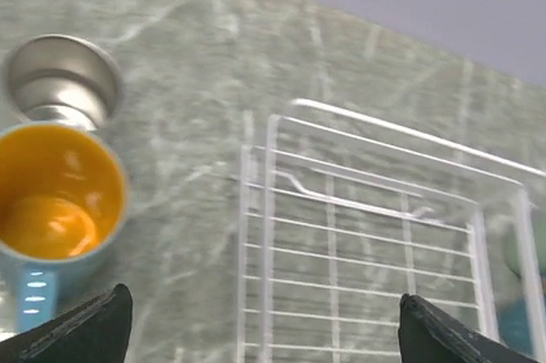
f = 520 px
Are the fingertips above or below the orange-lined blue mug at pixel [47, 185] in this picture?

Below

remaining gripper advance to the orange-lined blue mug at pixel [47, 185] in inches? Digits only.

6.8

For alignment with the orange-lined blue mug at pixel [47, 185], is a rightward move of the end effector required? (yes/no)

No

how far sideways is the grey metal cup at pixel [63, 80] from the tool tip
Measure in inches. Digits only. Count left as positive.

6.1

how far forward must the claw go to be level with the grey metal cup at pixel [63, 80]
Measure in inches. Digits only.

9.4

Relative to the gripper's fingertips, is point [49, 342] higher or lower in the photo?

Lower

